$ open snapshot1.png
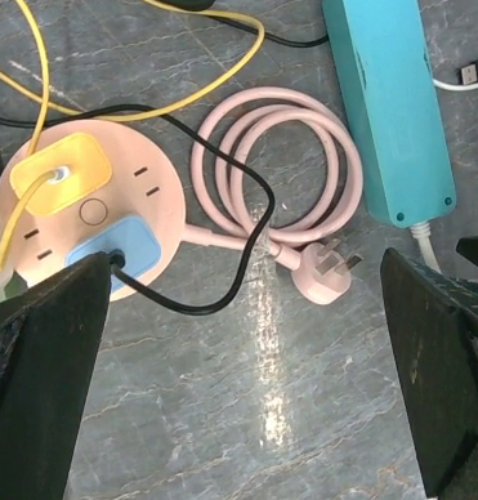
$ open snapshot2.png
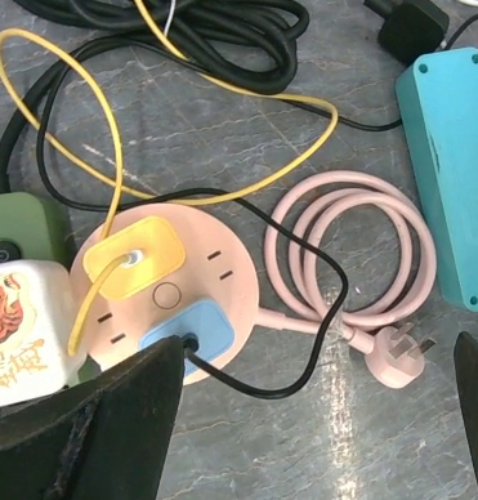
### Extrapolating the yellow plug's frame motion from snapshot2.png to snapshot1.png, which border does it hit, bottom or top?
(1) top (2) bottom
1

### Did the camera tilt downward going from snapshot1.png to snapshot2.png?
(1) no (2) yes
1

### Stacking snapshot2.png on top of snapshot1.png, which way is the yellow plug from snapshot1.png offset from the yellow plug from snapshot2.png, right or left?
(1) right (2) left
2

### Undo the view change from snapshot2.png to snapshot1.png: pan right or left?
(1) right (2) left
2

